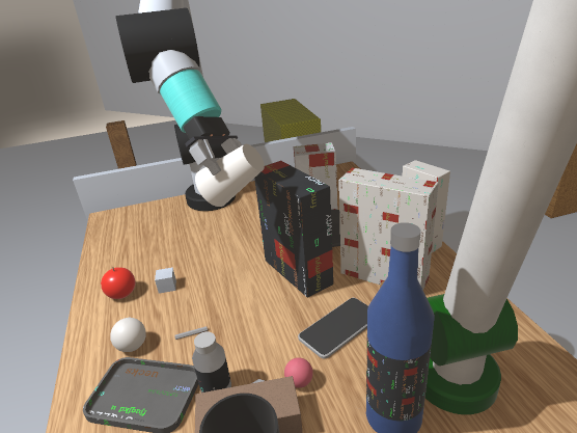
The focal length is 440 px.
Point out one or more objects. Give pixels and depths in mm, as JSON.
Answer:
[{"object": "cup", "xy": [229, 176], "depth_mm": 678}, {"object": "ball", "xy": [128, 334], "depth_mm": 721}, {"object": "tray", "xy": [142, 396], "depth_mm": 667}, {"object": "cube", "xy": [165, 280], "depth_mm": 870}]

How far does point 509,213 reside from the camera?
16.73 inches

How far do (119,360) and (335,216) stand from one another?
56.8cm

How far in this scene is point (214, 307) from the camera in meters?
0.831

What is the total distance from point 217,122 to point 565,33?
50.8cm

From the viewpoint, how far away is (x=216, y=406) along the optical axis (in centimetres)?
51.3

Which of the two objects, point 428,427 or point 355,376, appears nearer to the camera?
point 428,427

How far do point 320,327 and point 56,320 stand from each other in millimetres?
1970

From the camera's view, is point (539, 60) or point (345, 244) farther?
point (345, 244)

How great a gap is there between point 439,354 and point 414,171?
1.331 ft

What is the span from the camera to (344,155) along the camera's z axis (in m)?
1.347

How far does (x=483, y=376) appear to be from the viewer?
611mm

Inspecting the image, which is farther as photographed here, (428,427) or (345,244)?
(345,244)

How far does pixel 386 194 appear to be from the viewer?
74.7 centimetres

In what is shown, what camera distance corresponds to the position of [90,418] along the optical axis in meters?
0.632

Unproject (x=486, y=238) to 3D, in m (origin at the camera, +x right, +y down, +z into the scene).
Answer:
(0.204, 0.023, 0.456)

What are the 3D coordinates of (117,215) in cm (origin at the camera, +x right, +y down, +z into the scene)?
(-45.5, -0.2, 118.1)

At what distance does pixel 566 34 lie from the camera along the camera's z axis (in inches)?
12.57
